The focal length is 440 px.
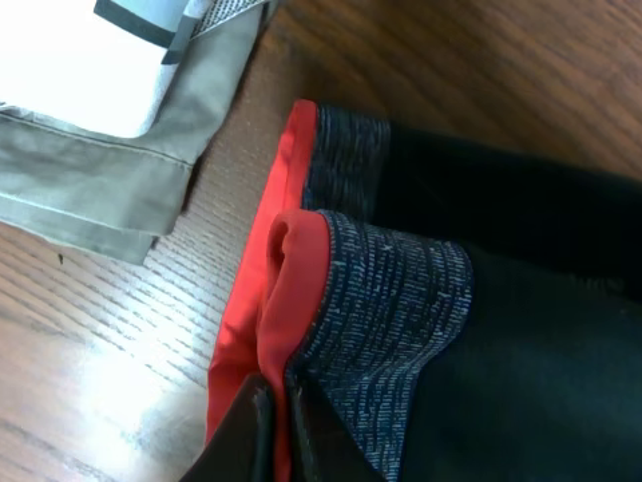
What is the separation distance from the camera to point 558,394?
0.562ft

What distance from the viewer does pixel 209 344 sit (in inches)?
9.18

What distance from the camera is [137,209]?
179 millimetres

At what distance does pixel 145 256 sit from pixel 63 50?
0.335 feet

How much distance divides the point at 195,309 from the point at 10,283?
98mm

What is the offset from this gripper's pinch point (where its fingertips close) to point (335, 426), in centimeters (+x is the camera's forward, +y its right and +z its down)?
(-2.7, 1.2, -0.5)

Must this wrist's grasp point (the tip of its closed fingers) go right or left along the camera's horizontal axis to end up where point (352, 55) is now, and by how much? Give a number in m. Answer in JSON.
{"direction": "right", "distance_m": 0.025}

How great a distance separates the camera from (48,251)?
0.21m

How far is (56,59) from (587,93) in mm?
247

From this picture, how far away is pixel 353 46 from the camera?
21.6cm

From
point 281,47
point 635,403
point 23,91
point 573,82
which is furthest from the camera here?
point 573,82

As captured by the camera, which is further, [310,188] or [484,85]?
[484,85]

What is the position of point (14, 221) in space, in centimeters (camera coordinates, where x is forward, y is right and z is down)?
(19.4, -14.7, -0.9)

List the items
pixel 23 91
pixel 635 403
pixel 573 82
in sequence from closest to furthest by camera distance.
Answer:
pixel 23 91 → pixel 635 403 → pixel 573 82

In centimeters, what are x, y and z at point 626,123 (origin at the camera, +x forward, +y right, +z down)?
(24.3, 16.1, -6.2)

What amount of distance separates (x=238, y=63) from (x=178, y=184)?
0.06 meters

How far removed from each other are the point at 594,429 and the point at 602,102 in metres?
0.16

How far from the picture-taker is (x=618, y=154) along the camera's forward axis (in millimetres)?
246

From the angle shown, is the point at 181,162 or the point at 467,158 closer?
the point at 181,162

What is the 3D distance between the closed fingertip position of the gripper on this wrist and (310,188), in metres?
0.12

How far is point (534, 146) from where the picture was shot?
0.24 meters

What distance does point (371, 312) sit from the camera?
0.10 meters

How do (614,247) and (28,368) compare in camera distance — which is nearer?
(28,368)

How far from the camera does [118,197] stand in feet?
0.57

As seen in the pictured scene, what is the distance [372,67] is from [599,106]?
12.3 centimetres

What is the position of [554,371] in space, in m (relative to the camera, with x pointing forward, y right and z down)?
(0.170, 0.087, 0.049)

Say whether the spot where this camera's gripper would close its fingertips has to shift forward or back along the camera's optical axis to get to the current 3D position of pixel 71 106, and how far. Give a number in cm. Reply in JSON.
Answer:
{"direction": "forward", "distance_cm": 4.8}
